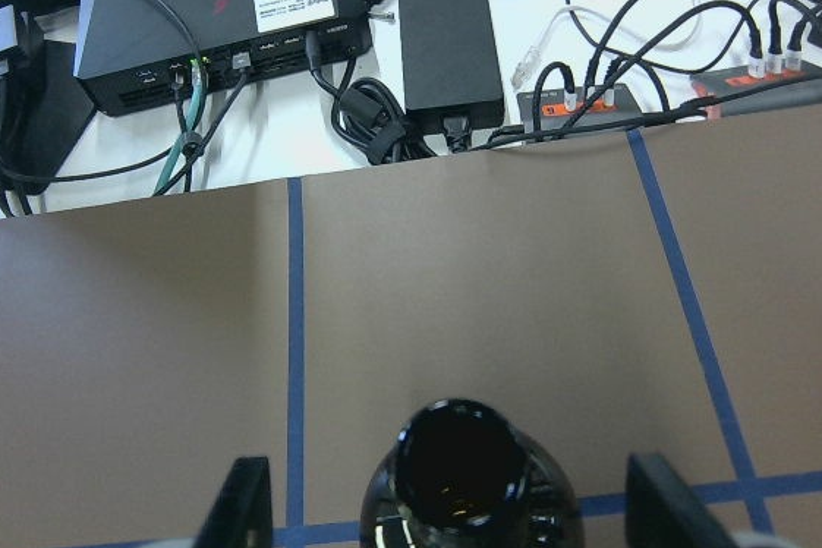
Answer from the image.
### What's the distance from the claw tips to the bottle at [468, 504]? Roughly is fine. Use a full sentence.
From the fingertips, the distance to the bottle at [468, 504] comes to 3 centimeters.

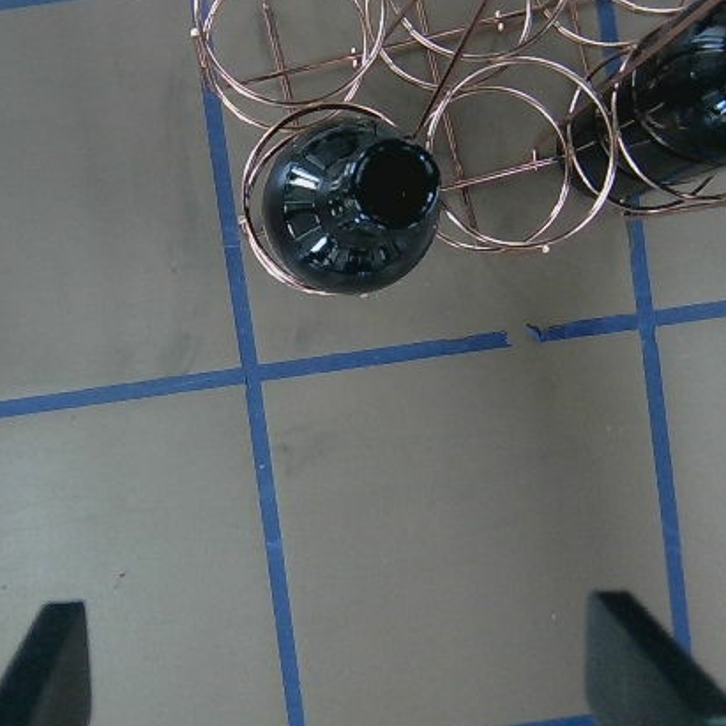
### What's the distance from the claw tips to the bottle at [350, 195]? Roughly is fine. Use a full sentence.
From the fingertips, the distance to the bottle at [350, 195] comes to 12 centimeters.

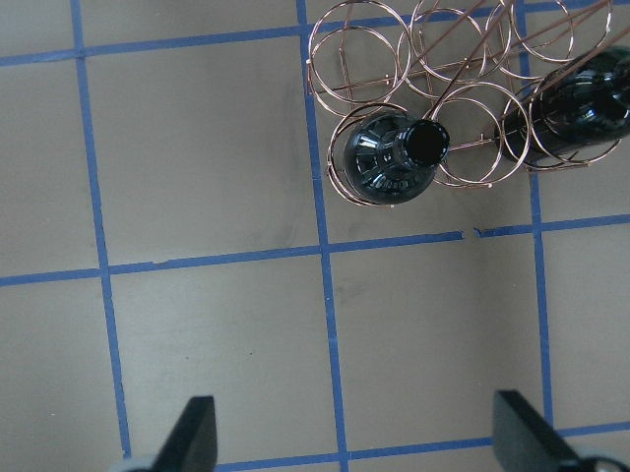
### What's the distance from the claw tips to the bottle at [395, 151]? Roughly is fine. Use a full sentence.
From the fingertips, the distance to the bottle at [395, 151] comes to 16 centimeters.

